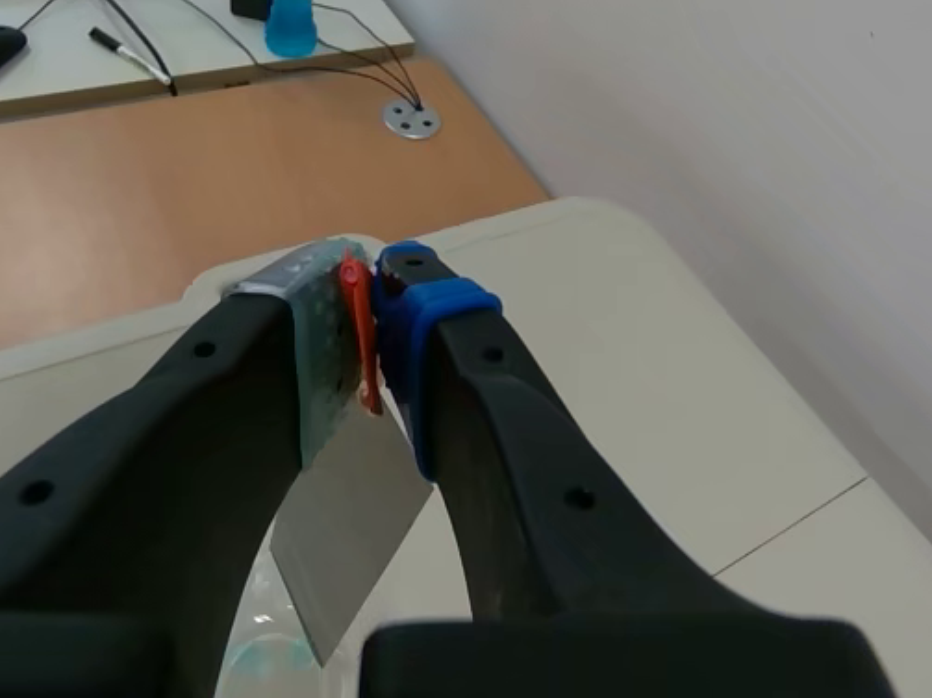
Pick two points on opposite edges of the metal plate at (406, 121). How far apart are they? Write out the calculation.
True size ≈ 7.3 cm
Edges: (384, 119), (440, 119)
Size in the image = 440 - 384 = 56 px
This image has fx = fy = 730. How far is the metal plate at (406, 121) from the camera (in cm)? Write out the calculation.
Depth = focal length · true size / size in the image = 730 · 7.3 / 56 = 95.2 cm
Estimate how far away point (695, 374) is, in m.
0.478
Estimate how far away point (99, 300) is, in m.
0.675
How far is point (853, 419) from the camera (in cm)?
61.2
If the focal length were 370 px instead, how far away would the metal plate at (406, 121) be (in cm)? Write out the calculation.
Depth = focal length · true size / size in the image = 370 · 7.3 / 56 = 48.2 cm
